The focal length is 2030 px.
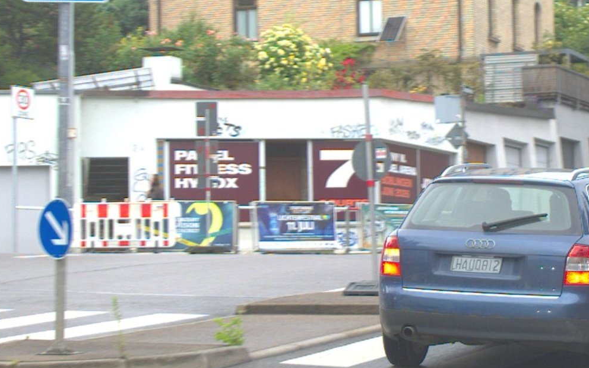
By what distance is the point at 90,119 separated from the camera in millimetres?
42066

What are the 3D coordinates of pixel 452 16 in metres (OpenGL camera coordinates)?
(5.32, 5.61, -68.96)

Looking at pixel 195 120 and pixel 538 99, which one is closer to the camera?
pixel 195 120

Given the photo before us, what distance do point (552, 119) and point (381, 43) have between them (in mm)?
13806

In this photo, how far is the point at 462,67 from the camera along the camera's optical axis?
60.6 m

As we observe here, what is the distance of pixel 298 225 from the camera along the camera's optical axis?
126 ft

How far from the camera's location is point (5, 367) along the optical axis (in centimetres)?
1360

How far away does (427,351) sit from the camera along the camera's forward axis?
1354cm

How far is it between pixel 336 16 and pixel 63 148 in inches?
1164

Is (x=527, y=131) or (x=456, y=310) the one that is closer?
(x=456, y=310)

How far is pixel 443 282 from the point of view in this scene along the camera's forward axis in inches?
523

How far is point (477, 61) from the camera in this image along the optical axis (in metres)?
68.5

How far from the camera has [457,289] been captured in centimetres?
1328

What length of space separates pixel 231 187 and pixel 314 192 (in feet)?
7.31

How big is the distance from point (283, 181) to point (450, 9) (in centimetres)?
2615

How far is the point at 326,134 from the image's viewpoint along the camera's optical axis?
44005 mm

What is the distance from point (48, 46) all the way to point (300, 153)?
803 centimetres

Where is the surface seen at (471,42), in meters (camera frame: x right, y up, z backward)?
(5.96, 4.73, -68.69)

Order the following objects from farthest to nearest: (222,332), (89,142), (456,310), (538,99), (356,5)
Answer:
(356,5) → (538,99) → (89,142) → (222,332) → (456,310)

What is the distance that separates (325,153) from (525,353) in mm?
30968

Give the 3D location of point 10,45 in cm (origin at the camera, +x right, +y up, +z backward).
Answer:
(-654, 317, -4667)

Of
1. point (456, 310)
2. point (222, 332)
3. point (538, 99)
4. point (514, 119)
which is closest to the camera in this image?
point (456, 310)

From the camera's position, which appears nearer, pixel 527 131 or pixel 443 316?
pixel 443 316
